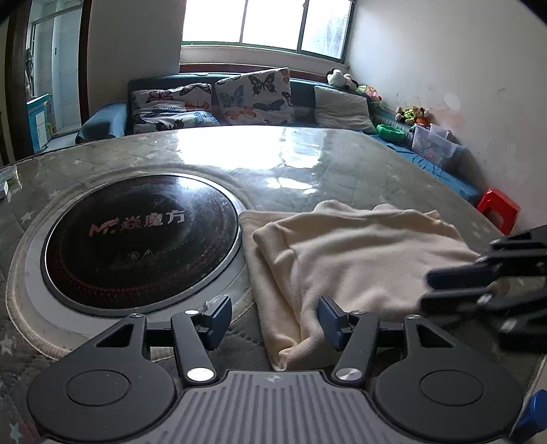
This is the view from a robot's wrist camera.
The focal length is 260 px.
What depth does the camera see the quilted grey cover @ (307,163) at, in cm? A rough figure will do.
Around 42 cm.
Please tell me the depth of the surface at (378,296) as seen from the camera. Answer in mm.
The surface at (378,296) sits about 175 mm away.
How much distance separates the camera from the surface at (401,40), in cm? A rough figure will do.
Close to 174 cm.
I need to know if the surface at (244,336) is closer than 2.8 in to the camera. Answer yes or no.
no
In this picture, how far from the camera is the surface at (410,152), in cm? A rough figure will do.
179 cm from the camera.
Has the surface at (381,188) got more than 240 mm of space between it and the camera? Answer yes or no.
yes
